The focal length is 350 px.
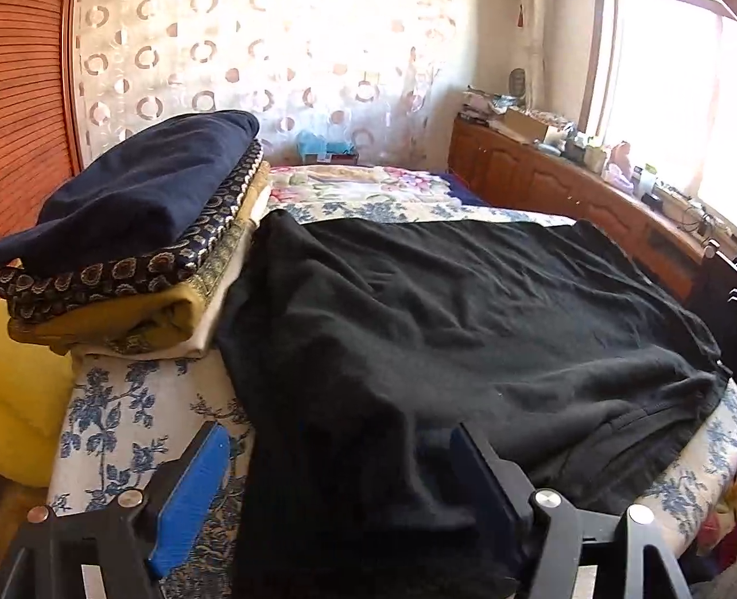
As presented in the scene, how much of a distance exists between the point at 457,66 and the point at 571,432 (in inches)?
89.53

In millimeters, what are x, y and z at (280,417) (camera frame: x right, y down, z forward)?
(-42, 57, 162)

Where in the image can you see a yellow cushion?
[12, 401]

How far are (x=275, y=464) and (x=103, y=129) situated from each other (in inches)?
82.99

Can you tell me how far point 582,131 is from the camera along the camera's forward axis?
1.54 meters

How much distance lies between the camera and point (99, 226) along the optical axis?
0.15 meters

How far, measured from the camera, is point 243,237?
0.27 metres

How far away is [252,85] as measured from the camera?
5.193ft

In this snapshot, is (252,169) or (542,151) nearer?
(252,169)

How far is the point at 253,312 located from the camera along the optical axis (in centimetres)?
22.1

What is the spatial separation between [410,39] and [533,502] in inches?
86.95

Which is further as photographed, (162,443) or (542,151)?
(542,151)

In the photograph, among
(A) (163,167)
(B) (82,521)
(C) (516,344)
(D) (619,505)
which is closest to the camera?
(B) (82,521)

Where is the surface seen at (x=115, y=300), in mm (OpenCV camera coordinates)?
(-137, -3, 160)

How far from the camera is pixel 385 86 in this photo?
1.79 meters

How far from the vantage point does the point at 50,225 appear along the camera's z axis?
0.15 metres

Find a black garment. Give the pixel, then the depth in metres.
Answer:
(462, 329), 0.242 metres

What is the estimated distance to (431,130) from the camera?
79.85 inches

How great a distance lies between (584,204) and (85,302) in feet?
5.29
